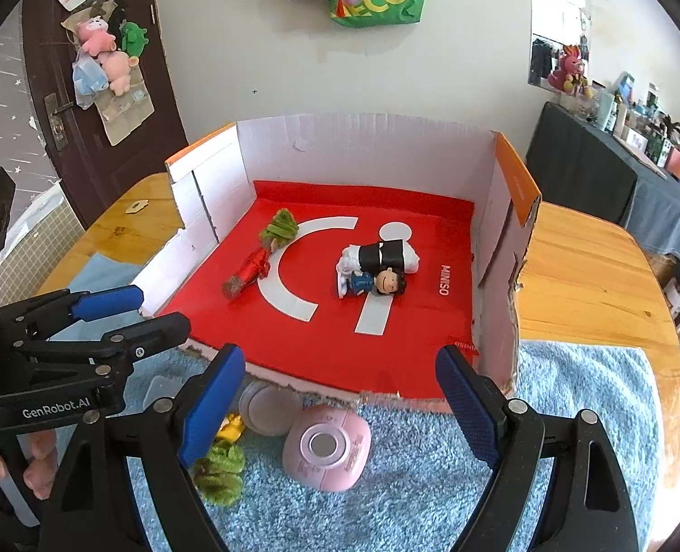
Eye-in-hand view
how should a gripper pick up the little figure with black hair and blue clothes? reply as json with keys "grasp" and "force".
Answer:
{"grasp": "close the jaws around the middle of its body", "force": "gentle"}
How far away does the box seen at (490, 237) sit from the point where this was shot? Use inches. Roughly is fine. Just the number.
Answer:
8
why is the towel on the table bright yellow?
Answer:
the towel on the table is actually light blue, not yellow.
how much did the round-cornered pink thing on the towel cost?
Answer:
i can't tell its price from a photo.
